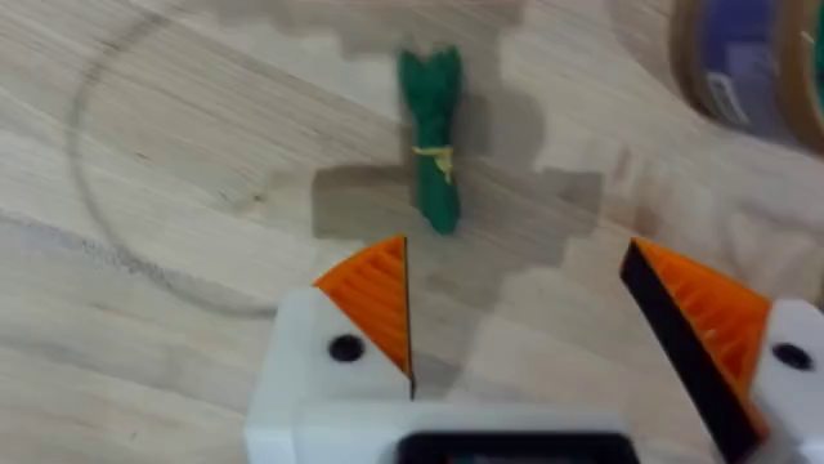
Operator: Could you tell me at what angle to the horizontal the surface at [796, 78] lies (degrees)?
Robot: 88
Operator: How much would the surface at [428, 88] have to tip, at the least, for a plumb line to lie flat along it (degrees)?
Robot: 65
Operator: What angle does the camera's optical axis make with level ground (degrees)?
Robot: 71
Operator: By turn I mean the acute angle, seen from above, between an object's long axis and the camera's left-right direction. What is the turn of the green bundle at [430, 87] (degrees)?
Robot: 90
